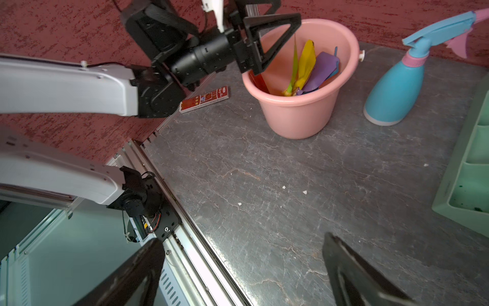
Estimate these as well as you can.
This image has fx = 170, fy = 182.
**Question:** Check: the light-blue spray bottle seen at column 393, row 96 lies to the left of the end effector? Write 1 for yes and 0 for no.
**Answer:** 0

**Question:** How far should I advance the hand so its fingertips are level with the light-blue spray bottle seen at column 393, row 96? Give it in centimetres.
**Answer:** 29.0 cm

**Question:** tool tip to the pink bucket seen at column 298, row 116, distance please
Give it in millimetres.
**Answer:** 291 mm

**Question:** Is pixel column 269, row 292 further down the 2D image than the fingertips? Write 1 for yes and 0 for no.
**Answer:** 1

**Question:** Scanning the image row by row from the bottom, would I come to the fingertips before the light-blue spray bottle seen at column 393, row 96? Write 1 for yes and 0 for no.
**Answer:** 1

